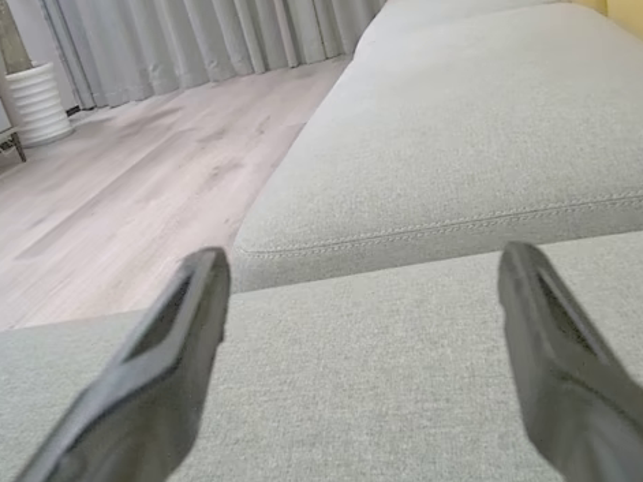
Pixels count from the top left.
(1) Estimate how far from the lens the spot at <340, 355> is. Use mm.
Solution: 363 millimeters
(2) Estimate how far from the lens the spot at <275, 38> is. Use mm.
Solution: 3680 millimeters
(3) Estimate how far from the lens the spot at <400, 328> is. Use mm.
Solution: 378 millimeters
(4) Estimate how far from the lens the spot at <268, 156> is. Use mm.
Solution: 2181 millimeters
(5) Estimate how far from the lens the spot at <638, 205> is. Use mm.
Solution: 565 millimeters
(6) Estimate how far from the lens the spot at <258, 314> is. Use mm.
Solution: 440 millimeters
